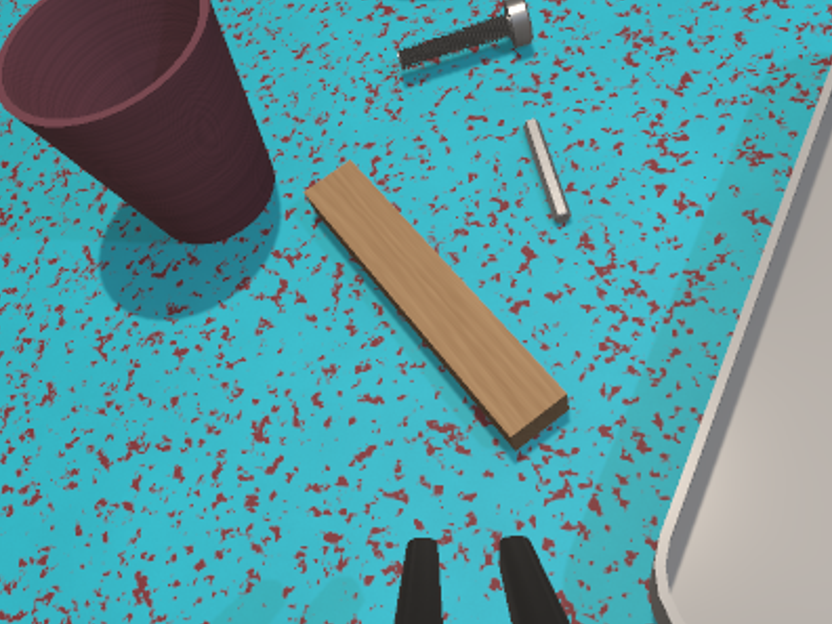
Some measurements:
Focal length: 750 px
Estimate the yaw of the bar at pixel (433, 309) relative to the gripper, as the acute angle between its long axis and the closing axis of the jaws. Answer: about 56 degrees
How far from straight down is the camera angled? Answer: about 32 degrees
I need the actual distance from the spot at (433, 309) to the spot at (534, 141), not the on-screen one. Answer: about 82 mm
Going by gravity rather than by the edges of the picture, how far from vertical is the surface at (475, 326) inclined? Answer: about 90 degrees
